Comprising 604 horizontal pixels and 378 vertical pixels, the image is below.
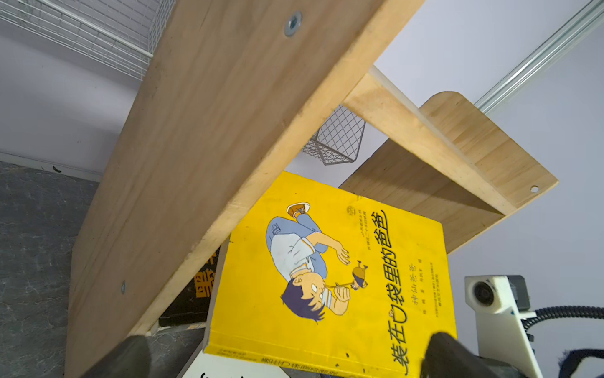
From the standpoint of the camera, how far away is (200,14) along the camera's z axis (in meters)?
0.191

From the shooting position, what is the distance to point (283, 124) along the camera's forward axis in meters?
0.113

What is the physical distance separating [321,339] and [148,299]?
123 millimetres

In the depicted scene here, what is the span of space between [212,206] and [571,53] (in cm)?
91.9

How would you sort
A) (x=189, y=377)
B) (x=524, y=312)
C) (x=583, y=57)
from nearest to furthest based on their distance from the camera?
(x=524, y=312) → (x=189, y=377) → (x=583, y=57)

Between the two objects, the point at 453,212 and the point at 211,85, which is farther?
the point at 453,212

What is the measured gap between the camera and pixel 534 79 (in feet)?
2.411

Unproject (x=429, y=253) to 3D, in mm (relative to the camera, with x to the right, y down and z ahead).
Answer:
(125, 60, 288)

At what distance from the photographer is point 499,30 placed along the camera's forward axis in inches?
24.67

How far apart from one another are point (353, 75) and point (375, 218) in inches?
7.61

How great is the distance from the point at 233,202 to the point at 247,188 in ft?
0.034

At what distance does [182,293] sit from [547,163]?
82.2 centimetres

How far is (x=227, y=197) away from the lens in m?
0.133

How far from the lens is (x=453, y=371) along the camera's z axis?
8.3 cm

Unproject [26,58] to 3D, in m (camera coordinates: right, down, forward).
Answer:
(-0.374, -0.164, 0.355)

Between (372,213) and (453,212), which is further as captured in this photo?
(453,212)

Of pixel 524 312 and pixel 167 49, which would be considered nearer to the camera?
pixel 167 49

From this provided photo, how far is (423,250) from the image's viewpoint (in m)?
0.287

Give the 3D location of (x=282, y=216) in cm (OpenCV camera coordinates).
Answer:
(-1.7, 2.2, 23.8)

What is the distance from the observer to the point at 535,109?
28.55 inches

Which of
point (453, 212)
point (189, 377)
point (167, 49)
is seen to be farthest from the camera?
point (453, 212)

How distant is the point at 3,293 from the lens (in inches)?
12.20

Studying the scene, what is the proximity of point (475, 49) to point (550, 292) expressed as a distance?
1.704 feet
